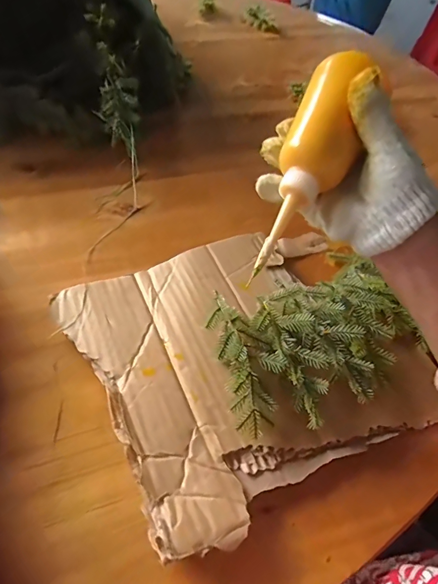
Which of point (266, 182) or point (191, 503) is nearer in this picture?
point (191, 503)

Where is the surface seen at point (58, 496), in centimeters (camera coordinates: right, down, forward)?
(-11.2, 14.3, 26.0)

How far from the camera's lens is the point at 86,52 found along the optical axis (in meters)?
0.51

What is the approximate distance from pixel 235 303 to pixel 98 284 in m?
0.13

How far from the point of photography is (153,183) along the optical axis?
1.556 feet

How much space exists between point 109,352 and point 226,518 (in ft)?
0.51

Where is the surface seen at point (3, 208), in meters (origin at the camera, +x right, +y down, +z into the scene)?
(-0.257, -0.099, 0.441)

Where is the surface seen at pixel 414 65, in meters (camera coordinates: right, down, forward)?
(0.395, -0.457, 0.747)

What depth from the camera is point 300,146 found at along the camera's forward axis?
28.6cm

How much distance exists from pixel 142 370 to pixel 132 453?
6.5 cm

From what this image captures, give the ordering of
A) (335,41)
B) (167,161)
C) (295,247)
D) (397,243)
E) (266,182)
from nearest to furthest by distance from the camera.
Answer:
(397,243) → (266,182) → (295,247) → (167,161) → (335,41)

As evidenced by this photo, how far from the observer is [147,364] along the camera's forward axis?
306 mm

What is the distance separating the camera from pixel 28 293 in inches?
14.03

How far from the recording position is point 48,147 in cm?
50.3

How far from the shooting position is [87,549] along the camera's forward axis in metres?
0.24

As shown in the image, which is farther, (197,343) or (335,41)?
(335,41)

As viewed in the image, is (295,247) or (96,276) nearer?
(96,276)

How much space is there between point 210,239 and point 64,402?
0.703ft

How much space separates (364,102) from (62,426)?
0.33 m

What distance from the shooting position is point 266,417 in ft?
0.92

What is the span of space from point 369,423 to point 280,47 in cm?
84.4

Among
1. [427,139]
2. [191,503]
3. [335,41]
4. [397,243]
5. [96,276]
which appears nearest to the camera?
[191,503]

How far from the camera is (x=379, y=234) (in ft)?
0.90
